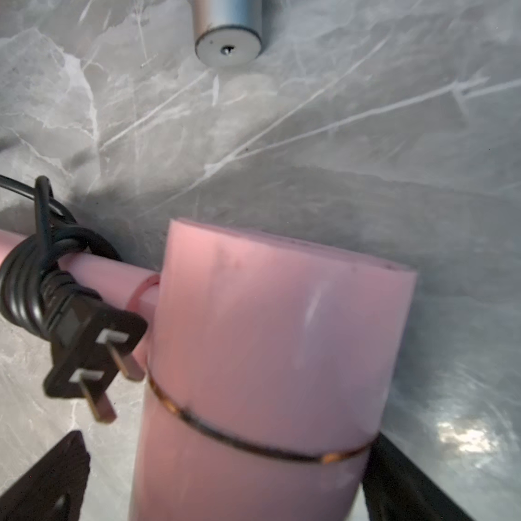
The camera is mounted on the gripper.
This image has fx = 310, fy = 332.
When shrinking the frame from the left edge only, which survives the crop longest, the plug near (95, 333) or the grey microphone? Format: JSON
Answer:
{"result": "the grey microphone"}
Sharing only one half of the picture, right or left, which half would mostly show the plug? Format: JSON
Answer:
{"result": "left"}
Trimming the image upward from its lower edge, which of the plug or the grey microphone is the first to be trimmed off? Format: JSON
Answer:
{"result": "the plug"}
